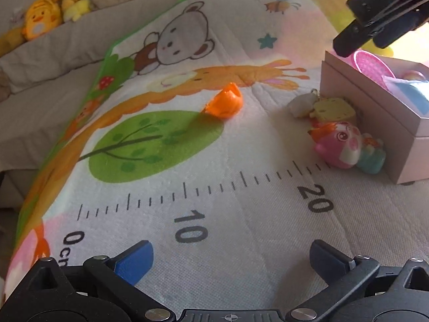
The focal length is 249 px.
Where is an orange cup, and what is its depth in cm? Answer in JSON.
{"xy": [225, 104], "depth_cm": 27.0}
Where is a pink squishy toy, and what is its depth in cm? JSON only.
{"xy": [345, 146], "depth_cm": 18.8}
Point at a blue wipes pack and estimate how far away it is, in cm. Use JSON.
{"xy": [425, 100], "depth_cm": 19.6}
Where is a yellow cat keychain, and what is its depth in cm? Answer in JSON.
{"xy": [329, 108], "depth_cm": 24.8}
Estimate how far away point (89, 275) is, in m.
0.078
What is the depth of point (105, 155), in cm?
25.9
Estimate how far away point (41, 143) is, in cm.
62.9
